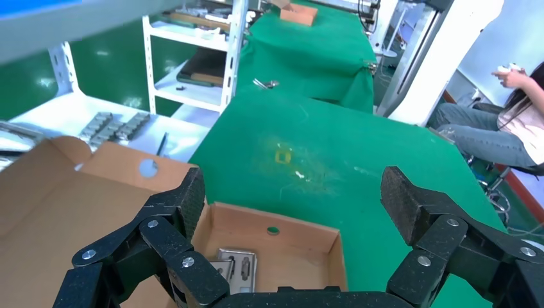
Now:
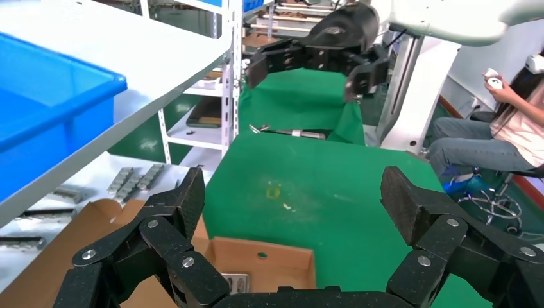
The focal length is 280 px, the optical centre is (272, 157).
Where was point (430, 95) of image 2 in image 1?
[442, 77]
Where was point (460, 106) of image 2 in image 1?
[459, 97]
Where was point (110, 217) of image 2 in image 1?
[75, 163]
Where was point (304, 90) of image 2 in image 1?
[315, 52]
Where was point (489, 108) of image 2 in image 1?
[490, 101]
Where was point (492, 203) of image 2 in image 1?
hidden
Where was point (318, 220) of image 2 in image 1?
[337, 194]
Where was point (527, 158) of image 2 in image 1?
[531, 154]
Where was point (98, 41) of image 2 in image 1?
out of view
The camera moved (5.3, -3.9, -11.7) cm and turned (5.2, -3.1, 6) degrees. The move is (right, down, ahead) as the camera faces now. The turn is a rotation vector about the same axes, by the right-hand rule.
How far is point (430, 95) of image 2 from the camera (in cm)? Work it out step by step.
In image 1: (442, 77)
Lens distortion: small
Corrected for the turn = (442, 77) rotated by (-5.2, 3.1, -6) degrees = (451, 83)
Disparity in x = 451 - 430 = 21 px
Pixels from centre = 451 - 272 = 179 px
Depth = (focal length * move right - pixels from centre * move ahead) / disparity = (280 * 5.3 - 179 * (-11.7)) / 21 = (1484 - (-2094.3)) / 21 = 3578.3 / 21 = 170.4 cm
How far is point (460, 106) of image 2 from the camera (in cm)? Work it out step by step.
In image 1: (459, 97)
Lens distortion: small
Corrected for the turn = (459, 97) rotated by (-5.2, 3.1, -6) degrees = (472, 101)
Disparity in x = 472 - 460 = 12 px
Pixels from centre = 472 - 272 = 200 px
Depth = (focal length * move right - pixels from centre * move ahead) / disparity = (280 * 5.3 - 200 * (-11.7)) / 12 = (1484 - (-2340)) / 12 = 3824 / 12 = 318.7 cm
